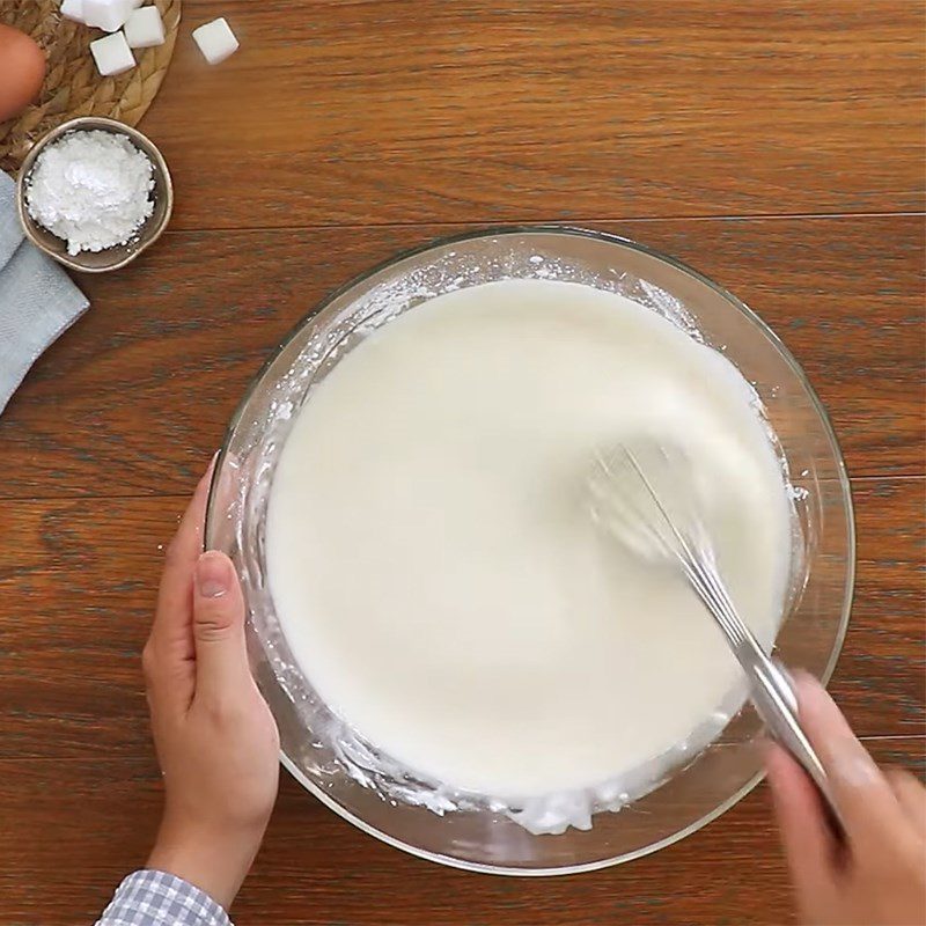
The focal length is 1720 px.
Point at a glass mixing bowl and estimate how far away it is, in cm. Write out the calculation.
Position in the image: (654, 292)
Endpoints: (524, 227), (552, 871)
Apparent size = sqrt((552 - 524)**2 + (871 - 227)**2) = 645 px
Real size ~ 26.6 cm
Distance from the camera = focal length * real size / apparent size = 1720 * 26.6 / 645 = 70.9 cm
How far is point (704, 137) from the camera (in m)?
0.75
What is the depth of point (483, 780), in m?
0.72
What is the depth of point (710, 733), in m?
0.72
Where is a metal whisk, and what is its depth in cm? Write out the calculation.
Position in the image: (685, 545)
Endpoints: (612, 448), (838, 820)
Apparent size = sqrt((838 - 612)**2 + (820 - 448)**2) = 435 px
Real size ~ 17.6 cm
Distance from the camera = focal length * real size / apparent size = 1720 * 17.6 / 435 = 69.6 cm
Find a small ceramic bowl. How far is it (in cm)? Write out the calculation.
Position in the image: (116, 250)
Endpoints: (48, 254), (154, 145)
Apparent size = sqrt((154 - 48)**2 + (254 - 145)**2) = 152 px
Real size ~ 6.5 cm
Distance from the camera = focal length * real size / apparent size = 1720 * 6.5 / 152 = 73.6 cm
